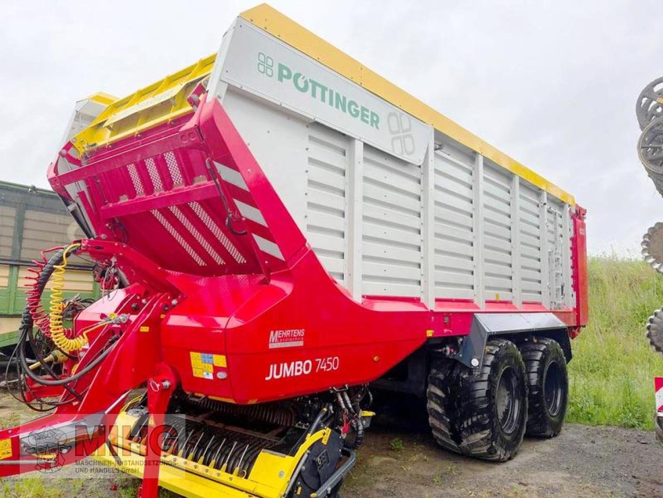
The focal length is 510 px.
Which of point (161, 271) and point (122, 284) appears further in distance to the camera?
point (122, 284)

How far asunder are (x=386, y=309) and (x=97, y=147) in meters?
2.15

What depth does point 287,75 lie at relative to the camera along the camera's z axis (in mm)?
2852

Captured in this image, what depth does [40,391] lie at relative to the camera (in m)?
3.34

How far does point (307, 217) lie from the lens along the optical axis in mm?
2943

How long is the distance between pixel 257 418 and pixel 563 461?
9.56 feet

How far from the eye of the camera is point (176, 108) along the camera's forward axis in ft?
9.51

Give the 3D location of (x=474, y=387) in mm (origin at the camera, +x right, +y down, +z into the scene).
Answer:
(1155, 1117, 4145)

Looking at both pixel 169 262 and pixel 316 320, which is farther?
pixel 169 262

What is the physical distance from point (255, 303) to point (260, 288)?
0.15 metres

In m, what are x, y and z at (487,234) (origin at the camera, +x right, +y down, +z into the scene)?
(1.45, -0.13, 4.76)

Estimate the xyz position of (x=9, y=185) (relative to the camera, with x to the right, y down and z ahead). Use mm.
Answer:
(-4377, -856, 6988)

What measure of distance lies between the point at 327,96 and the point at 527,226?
3380 mm

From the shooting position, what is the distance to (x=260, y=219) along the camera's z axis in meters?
2.60

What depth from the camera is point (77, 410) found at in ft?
9.51

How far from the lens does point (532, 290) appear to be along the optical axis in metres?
5.62

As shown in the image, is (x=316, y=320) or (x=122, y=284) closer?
(x=316, y=320)

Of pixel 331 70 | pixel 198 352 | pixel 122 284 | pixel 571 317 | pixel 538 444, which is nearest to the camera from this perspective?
pixel 198 352

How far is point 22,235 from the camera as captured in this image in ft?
22.9

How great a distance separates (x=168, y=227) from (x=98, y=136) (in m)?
0.83

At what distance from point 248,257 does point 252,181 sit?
1.92ft

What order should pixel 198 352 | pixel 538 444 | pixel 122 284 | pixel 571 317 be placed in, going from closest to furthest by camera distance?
1. pixel 198 352
2. pixel 122 284
3. pixel 538 444
4. pixel 571 317

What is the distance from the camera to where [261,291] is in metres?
2.71
